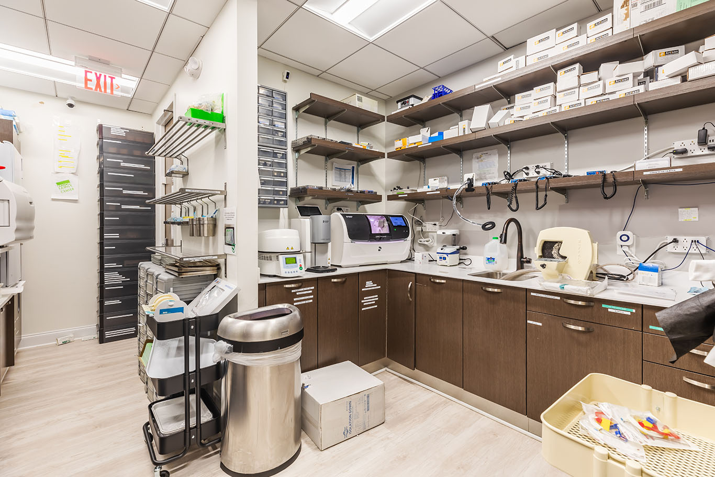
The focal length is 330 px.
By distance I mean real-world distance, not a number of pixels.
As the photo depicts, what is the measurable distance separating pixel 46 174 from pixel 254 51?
309 cm

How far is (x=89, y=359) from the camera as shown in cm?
320

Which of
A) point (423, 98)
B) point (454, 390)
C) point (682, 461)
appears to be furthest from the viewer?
point (423, 98)

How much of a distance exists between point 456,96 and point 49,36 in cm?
325

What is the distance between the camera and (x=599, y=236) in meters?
2.37

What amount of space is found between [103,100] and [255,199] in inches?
117

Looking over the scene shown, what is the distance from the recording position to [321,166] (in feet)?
11.3

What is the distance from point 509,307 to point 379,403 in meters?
1.05

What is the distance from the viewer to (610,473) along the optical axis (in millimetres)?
642

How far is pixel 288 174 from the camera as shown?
3.16 metres

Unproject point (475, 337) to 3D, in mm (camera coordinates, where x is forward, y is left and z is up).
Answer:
(2336, -826, -699)

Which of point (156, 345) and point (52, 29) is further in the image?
point (52, 29)

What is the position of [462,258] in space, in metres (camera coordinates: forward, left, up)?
(3.16, -1.00, -0.19)

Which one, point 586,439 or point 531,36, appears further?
point 531,36

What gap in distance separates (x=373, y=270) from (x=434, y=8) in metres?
2.02

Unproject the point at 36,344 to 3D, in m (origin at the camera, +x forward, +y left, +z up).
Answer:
(3.57, 3.45, -1.14)

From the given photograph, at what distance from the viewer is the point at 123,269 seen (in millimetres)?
3809

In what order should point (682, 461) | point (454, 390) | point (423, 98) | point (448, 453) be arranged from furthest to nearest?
point (423, 98), point (454, 390), point (448, 453), point (682, 461)

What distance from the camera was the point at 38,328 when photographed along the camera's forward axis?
11.8ft

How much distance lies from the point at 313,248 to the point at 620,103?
2302 mm

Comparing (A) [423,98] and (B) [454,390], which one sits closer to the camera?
(B) [454,390]

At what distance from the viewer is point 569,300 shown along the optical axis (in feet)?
6.17

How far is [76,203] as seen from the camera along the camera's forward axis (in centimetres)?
380
